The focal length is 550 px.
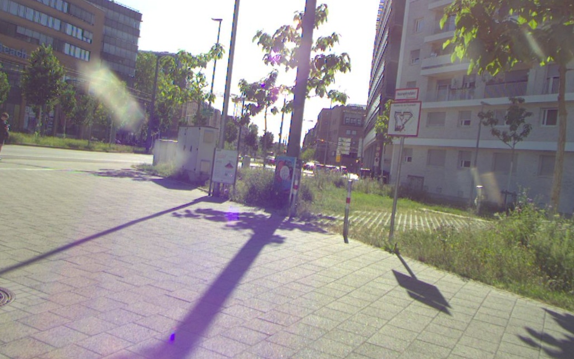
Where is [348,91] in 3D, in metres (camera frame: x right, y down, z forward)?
(1.85, -2.63, 17.36)

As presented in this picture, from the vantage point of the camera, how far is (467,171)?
146 ft

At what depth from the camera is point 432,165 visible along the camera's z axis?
4832 centimetres

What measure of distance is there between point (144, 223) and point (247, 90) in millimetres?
25635

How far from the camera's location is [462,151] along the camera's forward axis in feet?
149

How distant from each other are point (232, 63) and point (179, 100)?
34.2 feet

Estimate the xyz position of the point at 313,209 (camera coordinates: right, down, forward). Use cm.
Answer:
(65, 72, 1401)

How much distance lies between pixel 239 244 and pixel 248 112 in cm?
2603

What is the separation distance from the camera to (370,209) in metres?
17.5

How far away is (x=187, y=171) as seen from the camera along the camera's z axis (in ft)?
62.1

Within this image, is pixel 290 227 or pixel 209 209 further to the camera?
pixel 209 209

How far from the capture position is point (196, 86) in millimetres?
26259

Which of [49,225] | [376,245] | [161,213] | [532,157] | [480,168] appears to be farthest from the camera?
[480,168]

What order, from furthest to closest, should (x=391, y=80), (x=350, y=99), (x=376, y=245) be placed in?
(x=391, y=80), (x=350, y=99), (x=376, y=245)

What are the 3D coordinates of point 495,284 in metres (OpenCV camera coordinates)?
(2.68, 1.31, 7.52)

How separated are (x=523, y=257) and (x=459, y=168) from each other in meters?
38.4

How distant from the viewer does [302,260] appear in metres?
7.35

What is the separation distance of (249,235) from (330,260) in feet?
5.78

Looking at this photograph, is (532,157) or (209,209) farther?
(532,157)

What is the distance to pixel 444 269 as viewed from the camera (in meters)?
8.17

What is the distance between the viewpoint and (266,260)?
706 centimetres

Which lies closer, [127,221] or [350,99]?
[127,221]

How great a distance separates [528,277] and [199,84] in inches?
800
